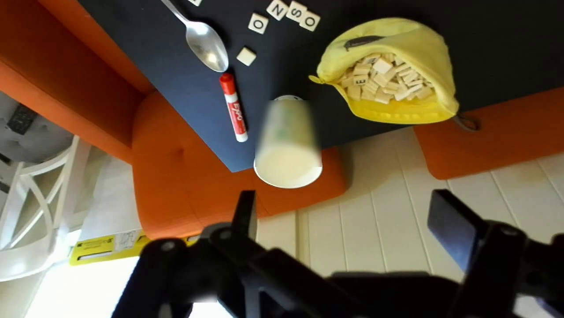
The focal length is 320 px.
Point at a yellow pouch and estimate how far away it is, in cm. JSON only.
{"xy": [396, 35], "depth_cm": 34.9}
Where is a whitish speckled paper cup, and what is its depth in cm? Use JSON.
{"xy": [288, 167], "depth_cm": 42.2}
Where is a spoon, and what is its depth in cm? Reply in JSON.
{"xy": [204, 41], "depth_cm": 39.2}
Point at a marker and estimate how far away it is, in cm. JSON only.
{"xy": [226, 80], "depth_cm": 43.1}
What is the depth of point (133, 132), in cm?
96.2
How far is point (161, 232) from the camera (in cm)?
86.6
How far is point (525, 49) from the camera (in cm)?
40.8
